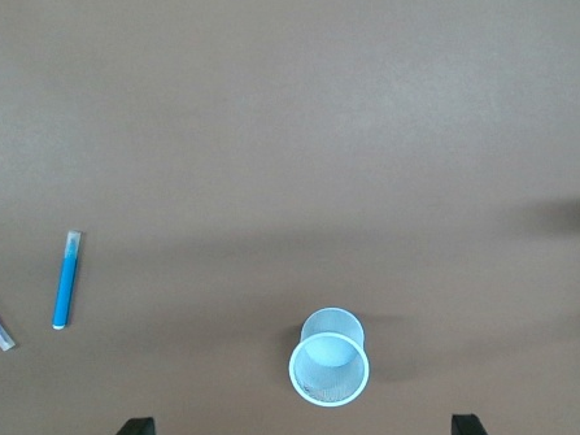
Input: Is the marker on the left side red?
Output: No, it's blue.
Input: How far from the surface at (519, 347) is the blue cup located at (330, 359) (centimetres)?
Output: 24.9
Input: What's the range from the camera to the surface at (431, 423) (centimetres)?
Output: 64.9
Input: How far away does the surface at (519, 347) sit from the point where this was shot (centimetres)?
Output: 62.3
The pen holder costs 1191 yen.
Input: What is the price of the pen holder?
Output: 1191 yen
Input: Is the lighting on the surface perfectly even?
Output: No, there are soft shadows.
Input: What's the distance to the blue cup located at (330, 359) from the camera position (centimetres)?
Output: 64.6
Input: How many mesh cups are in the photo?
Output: There is one mesh cup.
